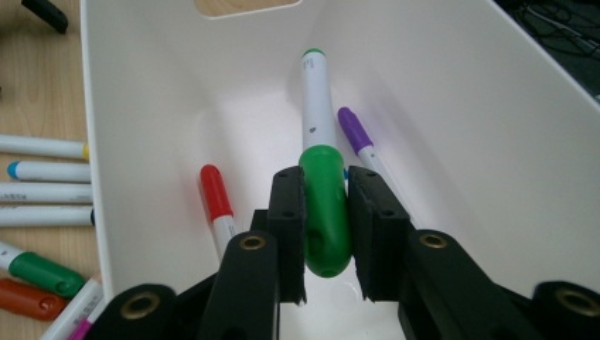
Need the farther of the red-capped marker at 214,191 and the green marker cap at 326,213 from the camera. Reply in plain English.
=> Ranking the red-capped marker at 214,191 and the green marker cap at 326,213 by depth, the farther comes out as the red-capped marker.
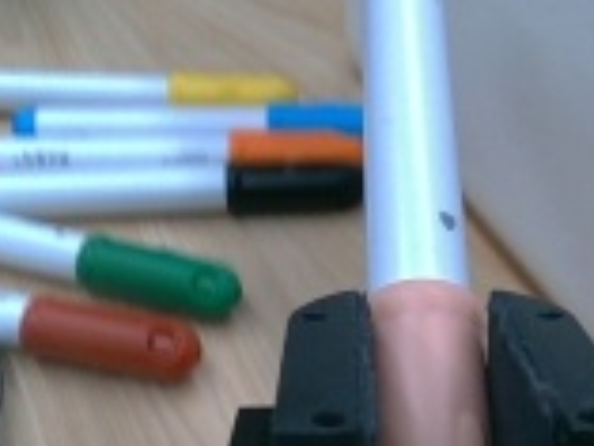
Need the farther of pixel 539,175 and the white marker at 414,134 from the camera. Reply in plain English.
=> Ranking pixel 539,175 and the white marker at 414,134 by depth, the farther comes out as pixel 539,175.
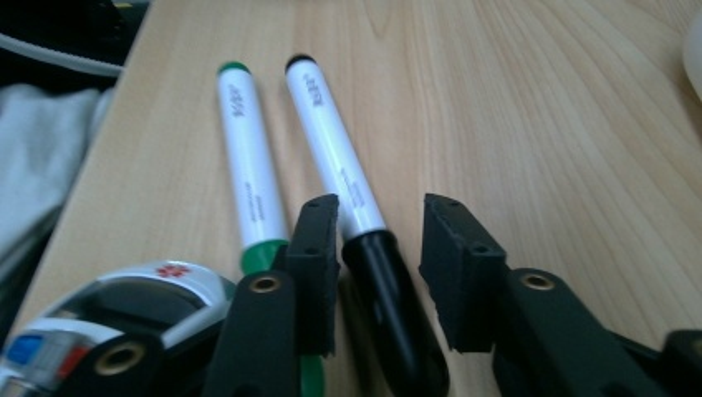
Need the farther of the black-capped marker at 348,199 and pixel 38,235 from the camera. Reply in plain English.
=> Ranking the black-capped marker at 348,199 and pixel 38,235 by depth, the farther comes out as pixel 38,235.
